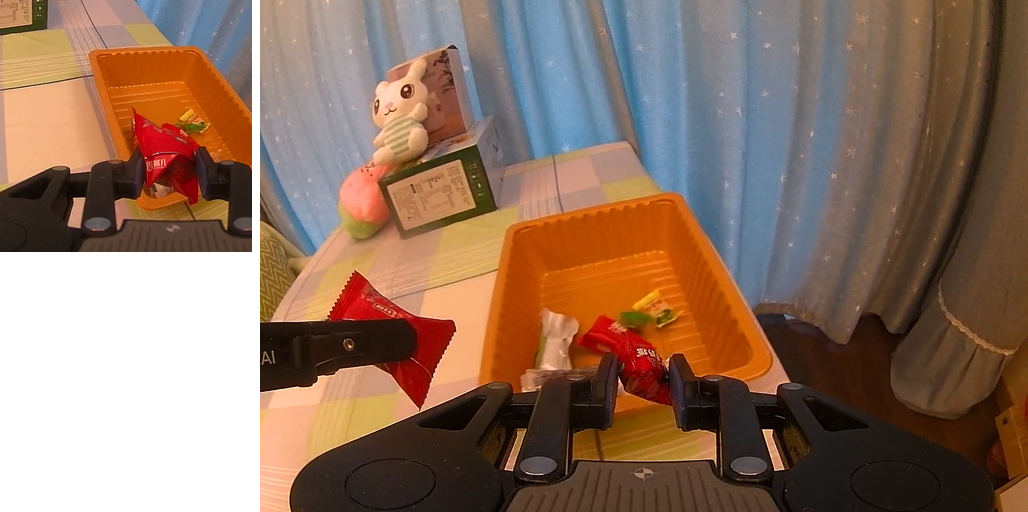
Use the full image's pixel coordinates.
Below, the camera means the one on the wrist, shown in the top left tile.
Query: Looking at this photo, what's the depth of the point at (145,97), in cm? Number only.
Result: 45.0
Query: Find the distance between the point at (224,156) and the camera. I need it in cm. Number only.
Result: 38.5
Query: How far are the red packet seen at (165,146) and the green box seen at (4,12) from each other, in cm? Number only.
Result: 50.3
Query: How far off is the red packet seen at (165,146) from whoever took this picture, in cm? Number only.
Result: 14.3
